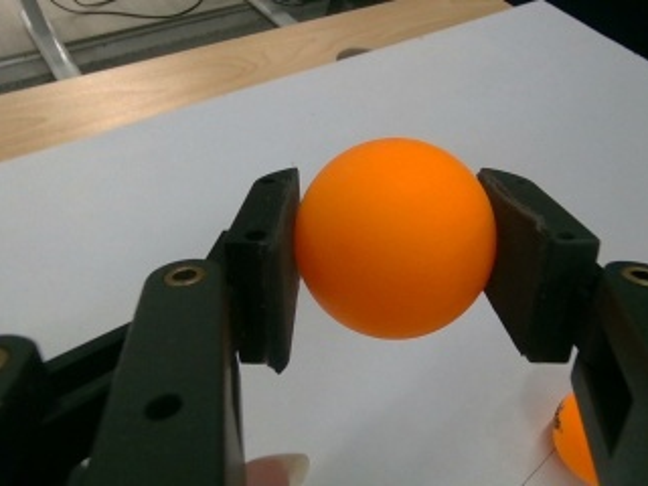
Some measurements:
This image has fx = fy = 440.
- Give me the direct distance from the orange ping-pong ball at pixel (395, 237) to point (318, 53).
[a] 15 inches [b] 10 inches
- a
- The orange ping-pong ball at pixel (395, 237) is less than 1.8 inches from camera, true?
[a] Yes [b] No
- b
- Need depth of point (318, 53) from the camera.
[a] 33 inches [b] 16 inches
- b
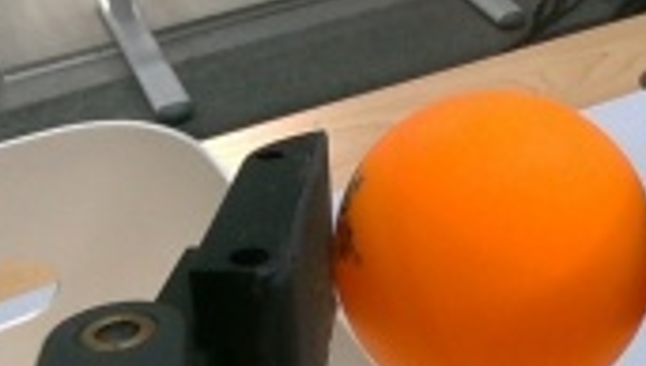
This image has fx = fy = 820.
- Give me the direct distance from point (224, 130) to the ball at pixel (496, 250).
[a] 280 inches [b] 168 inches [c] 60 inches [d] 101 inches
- c
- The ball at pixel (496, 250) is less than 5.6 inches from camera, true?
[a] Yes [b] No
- a
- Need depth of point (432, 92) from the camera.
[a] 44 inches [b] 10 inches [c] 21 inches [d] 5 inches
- c
